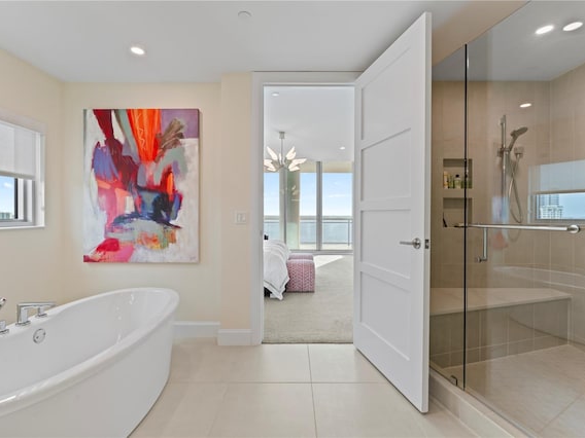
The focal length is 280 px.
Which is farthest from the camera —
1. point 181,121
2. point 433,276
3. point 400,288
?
point 181,121

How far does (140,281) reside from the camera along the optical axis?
2802 millimetres

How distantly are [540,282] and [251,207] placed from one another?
220cm

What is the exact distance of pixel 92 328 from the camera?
2.13 meters

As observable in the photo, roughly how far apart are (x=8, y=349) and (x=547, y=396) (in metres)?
3.07

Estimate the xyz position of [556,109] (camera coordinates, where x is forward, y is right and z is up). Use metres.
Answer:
(1.82, 1.71, 0.71)

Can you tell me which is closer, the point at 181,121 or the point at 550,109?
the point at 550,109

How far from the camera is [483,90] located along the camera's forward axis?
2039 millimetres

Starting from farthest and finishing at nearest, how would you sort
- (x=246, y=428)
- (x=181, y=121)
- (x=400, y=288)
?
(x=181, y=121) > (x=400, y=288) > (x=246, y=428)

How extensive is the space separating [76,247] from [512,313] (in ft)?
12.3

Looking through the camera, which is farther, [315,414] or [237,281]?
[237,281]

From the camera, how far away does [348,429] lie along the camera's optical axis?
5.12ft

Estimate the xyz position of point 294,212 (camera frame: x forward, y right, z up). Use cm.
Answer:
(796, 5, 19)

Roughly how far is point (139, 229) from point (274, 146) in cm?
412

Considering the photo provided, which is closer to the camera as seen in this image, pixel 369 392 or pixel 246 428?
pixel 246 428

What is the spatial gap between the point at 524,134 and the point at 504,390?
1678 millimetres

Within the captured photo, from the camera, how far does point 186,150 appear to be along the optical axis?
272 cm

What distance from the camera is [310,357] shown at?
7.70 ft

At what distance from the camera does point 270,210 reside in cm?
800

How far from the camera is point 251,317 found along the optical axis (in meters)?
2.56

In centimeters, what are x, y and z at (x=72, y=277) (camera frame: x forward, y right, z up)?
(280, -215, -57)

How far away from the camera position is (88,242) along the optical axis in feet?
9.03

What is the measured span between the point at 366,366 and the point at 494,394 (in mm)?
819
